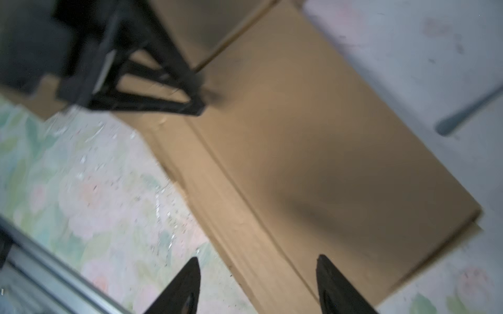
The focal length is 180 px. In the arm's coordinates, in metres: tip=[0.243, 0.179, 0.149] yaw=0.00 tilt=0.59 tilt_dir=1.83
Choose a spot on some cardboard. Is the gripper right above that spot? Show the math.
Cardboard: at (301, 169)
Going straight down, the gripper lands at: (267, 229)
Offset right in the picture ≈ 0.033 m
Offset up in the picture ≈ 0.052 m
Picture right, in the arm's axes = (cos(yaw), sin(yaw)) = (cos(0.00), sin(0.00)) = (1.000, 0.000)
Picture up, in the arm's axes = (-sin(yaw), cos(yaw)) = (0.000, 1.000)
Move = offset right × picture right + offset up × picture up = 0.033 × (1.000, 0.000) + 0.052 × (0.000, 1.000) = (0.033, 0.052) m
Target = tip + move = (0.243, 0.179) + (0.033, 0.052) = (0.276, 0.231) m
Distance to move = √(0.033² + 0.052²) = 0.062 m
Lined up (within 0.02 m)? 0.062 ≥ 0.02, so no
